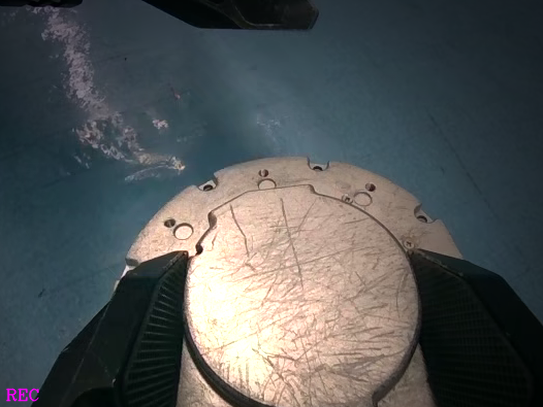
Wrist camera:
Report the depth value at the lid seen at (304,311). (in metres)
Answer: 0.090 m.
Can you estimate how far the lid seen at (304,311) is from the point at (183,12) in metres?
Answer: 0.080 m.
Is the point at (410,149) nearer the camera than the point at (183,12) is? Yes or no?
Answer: No.
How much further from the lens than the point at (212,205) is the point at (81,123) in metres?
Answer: 0.071 m.
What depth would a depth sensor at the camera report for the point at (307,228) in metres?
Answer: 0.104 m.
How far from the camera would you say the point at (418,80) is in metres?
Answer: 0.212 m.
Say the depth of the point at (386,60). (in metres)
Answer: 0.219 m.
